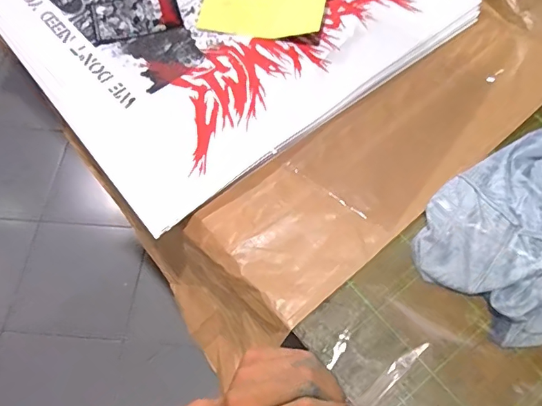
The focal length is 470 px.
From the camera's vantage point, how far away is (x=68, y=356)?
1.492 metres

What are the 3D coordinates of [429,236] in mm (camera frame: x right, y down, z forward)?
(209, 45, 606)

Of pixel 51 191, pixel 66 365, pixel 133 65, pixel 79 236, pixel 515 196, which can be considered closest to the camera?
pixel 515 196

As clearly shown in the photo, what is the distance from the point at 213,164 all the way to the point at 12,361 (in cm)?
120.0

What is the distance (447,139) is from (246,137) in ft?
0.982

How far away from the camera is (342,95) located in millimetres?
742

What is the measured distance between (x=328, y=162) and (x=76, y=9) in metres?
0.511

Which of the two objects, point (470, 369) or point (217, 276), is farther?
point (217, 276)

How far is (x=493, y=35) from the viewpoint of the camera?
789 millimetres

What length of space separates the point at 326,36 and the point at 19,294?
137.6 cm

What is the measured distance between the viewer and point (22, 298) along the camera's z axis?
5.291 feet

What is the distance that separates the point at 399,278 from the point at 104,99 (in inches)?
20.66

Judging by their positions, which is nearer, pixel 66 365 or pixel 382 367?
pixel 382 367

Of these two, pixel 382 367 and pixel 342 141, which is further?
pixel 342 141

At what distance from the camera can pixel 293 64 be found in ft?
2.537

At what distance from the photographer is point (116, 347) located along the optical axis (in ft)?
4.926

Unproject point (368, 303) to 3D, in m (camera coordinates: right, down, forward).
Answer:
(0.125, 0.129, 0.586)

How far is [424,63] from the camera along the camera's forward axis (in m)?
0.767

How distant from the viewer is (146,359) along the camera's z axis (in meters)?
1.479

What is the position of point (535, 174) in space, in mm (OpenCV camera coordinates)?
(362, -38, 626)

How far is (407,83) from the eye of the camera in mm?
749

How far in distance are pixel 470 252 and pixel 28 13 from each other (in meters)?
0.831

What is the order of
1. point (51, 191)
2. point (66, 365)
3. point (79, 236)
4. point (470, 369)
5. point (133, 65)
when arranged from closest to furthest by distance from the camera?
point (470, 369) < point (133, 65) < point (66, 365) < point (79, 236) < point (51, 191)
